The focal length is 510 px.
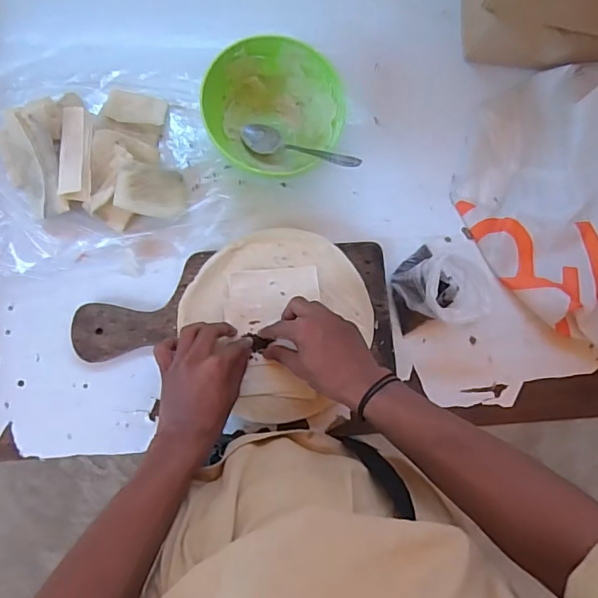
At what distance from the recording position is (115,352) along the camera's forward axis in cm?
55.4

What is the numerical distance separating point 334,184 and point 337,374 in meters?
0.246

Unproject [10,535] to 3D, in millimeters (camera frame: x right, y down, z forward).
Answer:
(-677, 555, 1192)

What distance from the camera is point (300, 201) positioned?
1.983 ft

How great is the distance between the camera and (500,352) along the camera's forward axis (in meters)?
0.600

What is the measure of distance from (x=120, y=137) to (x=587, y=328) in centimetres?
57.3

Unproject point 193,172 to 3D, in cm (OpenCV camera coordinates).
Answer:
(-12.2, -14.6, 58.9)

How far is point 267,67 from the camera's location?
56.7 centimetres

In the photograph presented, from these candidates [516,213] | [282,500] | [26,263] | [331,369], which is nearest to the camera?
[282,500]

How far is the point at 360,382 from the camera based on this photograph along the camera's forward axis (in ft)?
1.555

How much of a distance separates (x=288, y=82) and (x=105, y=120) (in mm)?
209

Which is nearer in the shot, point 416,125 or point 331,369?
point 331,369

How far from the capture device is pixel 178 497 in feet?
1.405

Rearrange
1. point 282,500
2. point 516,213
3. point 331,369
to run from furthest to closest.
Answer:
point 516,213
point 331,369
point 282,500

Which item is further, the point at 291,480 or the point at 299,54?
the point at 299,54

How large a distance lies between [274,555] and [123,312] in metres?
0.346

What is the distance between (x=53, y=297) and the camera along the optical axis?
1.798 feet

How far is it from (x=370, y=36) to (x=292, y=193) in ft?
0.757

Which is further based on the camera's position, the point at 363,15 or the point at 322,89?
the point at 363,15

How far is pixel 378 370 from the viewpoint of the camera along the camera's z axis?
0.485 metres

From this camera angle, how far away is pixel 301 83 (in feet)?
1.890

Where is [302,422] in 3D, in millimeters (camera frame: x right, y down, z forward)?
(4, 139, 574)

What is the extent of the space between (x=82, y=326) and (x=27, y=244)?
111 mm
